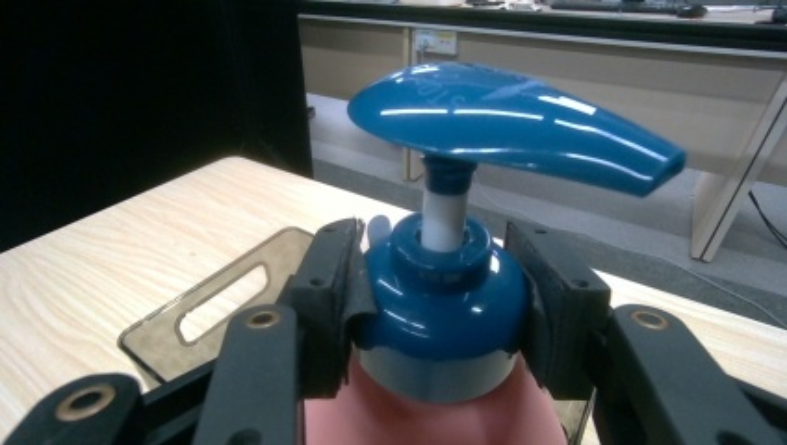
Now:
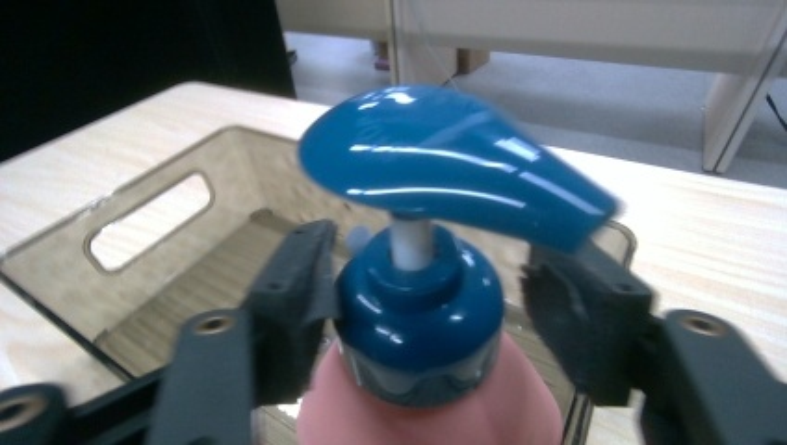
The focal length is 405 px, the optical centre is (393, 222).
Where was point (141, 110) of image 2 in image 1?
[193, 179]
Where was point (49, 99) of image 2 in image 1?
[93, 145]
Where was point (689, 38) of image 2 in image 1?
[677, 138]
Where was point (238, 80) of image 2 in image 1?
[262, 136]
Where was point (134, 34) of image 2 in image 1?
[176, 92]
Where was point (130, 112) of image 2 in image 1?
[183, 180]
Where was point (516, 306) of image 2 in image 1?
hidden
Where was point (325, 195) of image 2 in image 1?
hidden
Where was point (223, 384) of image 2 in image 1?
on the gripper
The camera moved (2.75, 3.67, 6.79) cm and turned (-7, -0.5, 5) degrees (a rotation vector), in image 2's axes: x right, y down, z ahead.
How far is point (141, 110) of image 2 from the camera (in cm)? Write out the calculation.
In image 1: (193, 179)
Lens distortion: small
Corrected for the turn = (193, 179) rotated by (7, 0.5, -5) degrees = (189, 146)
Parallax in x = 189 - 141 = 48 px
Pixels from centre = 189 - 393 = -204 px
Depth = (focal length * move right - pixels from centre * move ahead) / parallax = (405 * 2.75 - (-204) * 6.79) / 48 = (1113.75 - (-1385.16)) / 48 = 2498.91 / 48 = 52.1 cm
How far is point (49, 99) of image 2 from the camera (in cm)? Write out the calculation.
In image 1: (93, 145)
Lens distortion: small
Corrected for the turn = (93, 145) rotated by (7, 0.5, -5) degrees = (83, 120)
Parallax in x = 83 - 49 = 34 px
Pixels from centre = 83 - 393 = -310 px
Depth = (focal length * move right - pixels from centre * move ahead) / parallax = (405 * 2.75 - (-310) * 6.79) / 34 = (1113.75 - (-2104.9)) / 34 = 3218.65 / 34 = 94.7 cm
